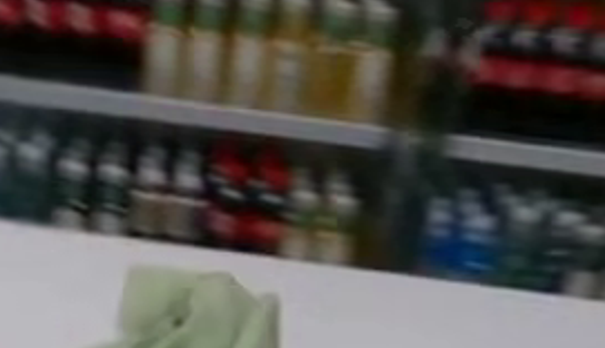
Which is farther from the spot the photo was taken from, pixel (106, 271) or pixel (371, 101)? Pixel (371, 101).
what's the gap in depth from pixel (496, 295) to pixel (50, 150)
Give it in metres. Approx. 0.71 m.
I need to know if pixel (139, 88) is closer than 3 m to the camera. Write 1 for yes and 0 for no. 1
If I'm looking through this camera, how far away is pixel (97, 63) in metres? Approx. 1.29 m.
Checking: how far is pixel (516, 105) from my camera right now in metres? Approx. 1.41 m.
